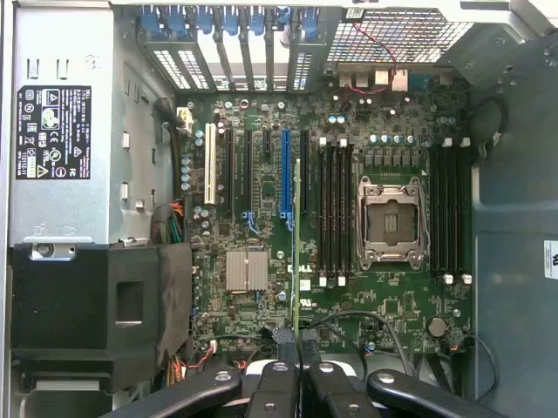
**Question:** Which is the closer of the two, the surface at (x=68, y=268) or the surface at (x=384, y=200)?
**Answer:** the surface at (x=68, y=268)

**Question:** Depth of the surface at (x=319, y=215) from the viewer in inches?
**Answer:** ~14.8 in

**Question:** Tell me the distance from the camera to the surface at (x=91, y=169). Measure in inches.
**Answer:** ~9.1 in

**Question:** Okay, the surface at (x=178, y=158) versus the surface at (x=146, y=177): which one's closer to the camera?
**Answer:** the surface at (x=146, y=177)

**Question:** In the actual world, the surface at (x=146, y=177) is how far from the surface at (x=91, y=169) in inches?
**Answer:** ~2.9 in

